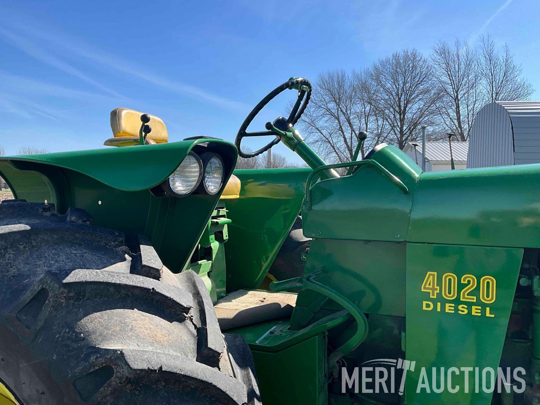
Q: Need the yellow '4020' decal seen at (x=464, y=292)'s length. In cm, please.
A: Approximately 21.0 centimetres.
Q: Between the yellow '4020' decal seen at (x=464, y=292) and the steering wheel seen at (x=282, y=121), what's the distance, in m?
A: Approximately 0.901 metres.
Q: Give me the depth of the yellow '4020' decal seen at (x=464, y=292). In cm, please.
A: Approximately 159.1 centimetres.
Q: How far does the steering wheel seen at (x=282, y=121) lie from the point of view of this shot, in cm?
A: Approximately 209.0 centimetres.
